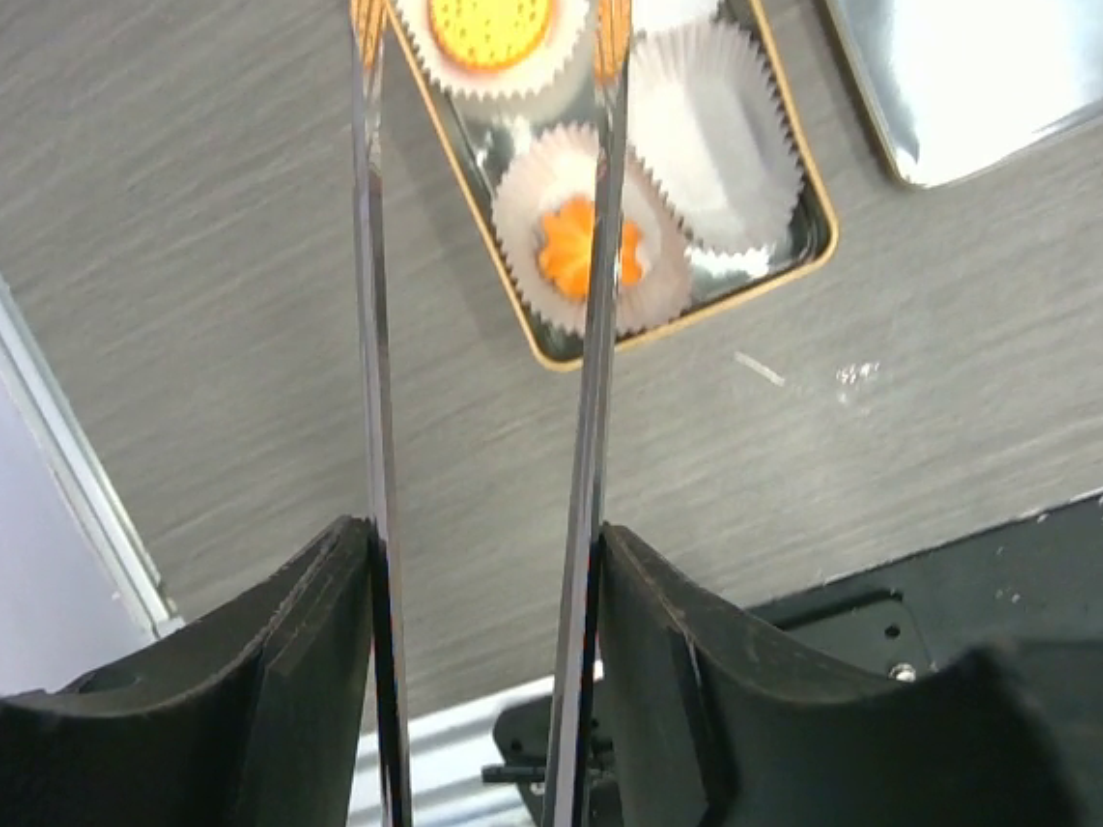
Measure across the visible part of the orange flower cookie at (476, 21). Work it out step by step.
Real size ≈ 4.7 cm
Edges: (429, 21), (549, 21)
Size in the image = 549 - 429 = 120 px
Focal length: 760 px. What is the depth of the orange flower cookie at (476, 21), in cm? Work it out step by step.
Distance from the camera = focal length * real size / size in the image = 760 * 4.7 / 120 = 29.8 cm
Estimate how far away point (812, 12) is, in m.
0.286
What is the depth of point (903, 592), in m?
0.328
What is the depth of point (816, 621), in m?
0.336
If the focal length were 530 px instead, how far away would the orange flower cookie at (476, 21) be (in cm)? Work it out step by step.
Distance from the camera = focal length * real size / size in the image = 530 * 4.7 / 120 = 20.8 cm
